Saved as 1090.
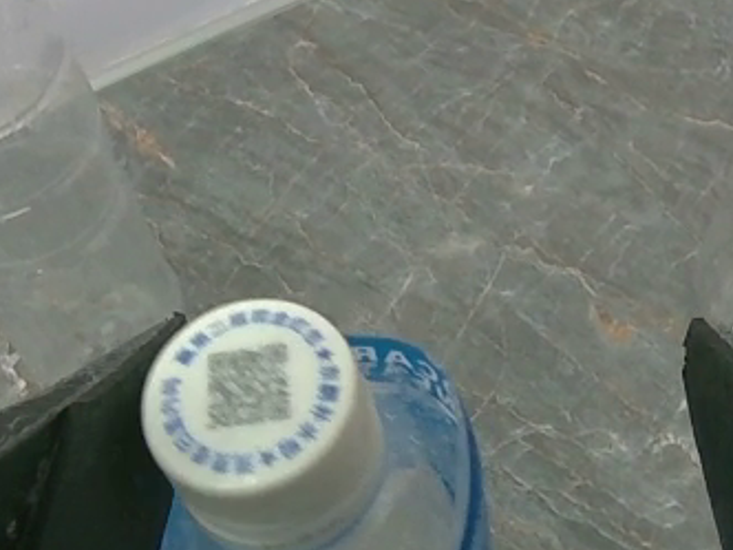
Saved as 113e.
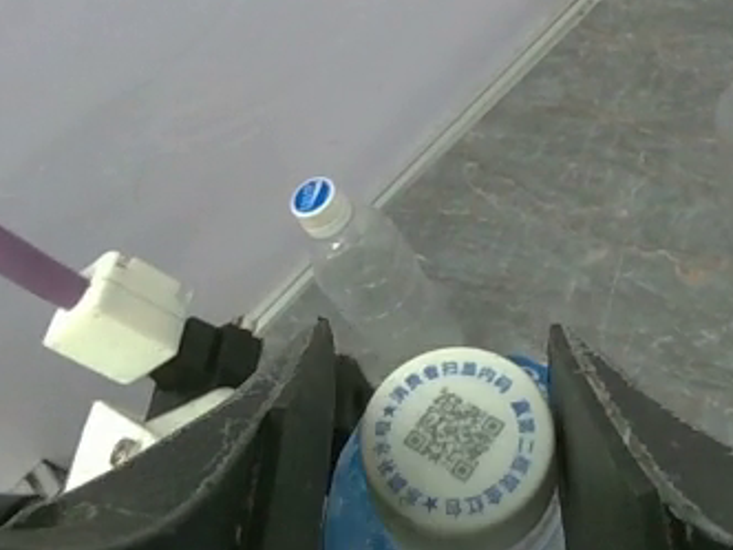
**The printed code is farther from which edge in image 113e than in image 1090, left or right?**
left

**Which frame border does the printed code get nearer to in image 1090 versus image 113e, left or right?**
left

